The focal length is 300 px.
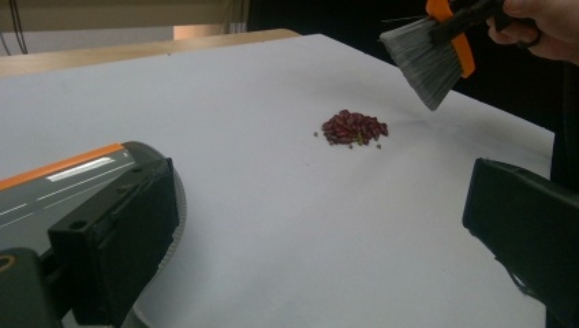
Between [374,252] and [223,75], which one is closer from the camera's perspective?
[374,252]

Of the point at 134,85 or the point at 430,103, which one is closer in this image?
the point at 134,85

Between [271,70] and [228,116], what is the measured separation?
0.17m

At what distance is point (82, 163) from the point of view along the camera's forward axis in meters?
0.23

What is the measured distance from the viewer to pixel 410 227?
25.0 centimetres

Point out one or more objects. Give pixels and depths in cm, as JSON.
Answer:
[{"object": "dustpan", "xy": [60, 181], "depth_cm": 21.0}, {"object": "beans", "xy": [355, 127], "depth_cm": 36.0}, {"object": "brush", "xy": [426, 58], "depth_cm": 35.7}]

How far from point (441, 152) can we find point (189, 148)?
0.975 feet

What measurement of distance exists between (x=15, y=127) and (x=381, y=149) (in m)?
0.35

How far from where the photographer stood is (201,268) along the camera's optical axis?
0.603 feet

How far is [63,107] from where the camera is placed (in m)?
0.28

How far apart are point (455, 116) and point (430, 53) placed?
156 mm

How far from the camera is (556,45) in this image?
1.156ft

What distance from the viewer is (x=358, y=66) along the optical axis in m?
0.58

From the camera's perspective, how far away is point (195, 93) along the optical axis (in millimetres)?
359

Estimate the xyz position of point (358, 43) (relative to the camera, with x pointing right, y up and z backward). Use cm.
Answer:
(24.9, 43.8, -106.9)

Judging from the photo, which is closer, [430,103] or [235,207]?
[235,207]

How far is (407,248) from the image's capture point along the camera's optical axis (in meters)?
0.23

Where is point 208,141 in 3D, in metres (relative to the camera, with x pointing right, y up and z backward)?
(-0.079, 0.022, -0.288)
